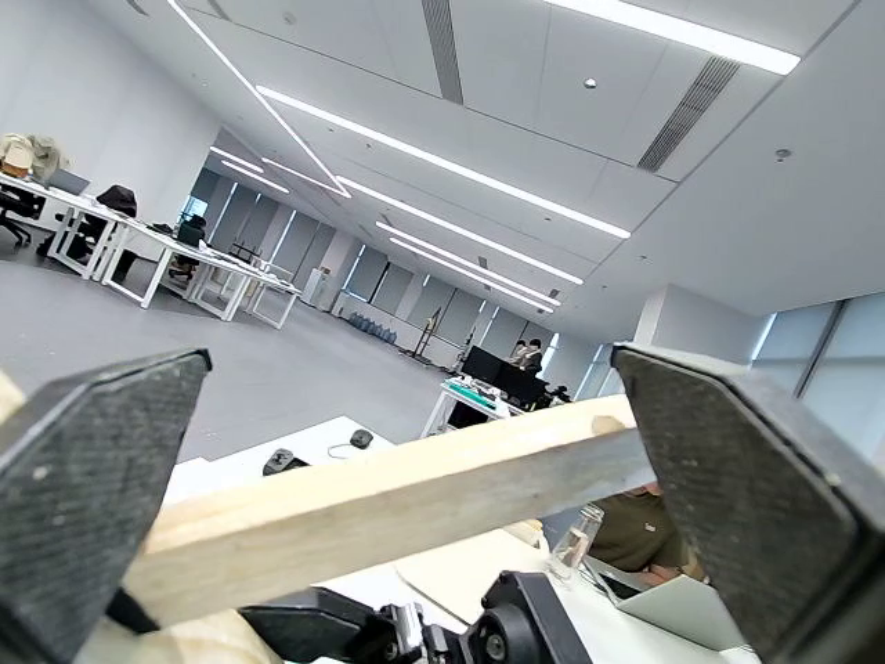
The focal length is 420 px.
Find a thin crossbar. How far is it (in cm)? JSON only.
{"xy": [403, 498], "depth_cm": 9.7}
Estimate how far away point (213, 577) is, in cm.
9.3
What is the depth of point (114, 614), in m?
0.09
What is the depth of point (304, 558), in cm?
9.8
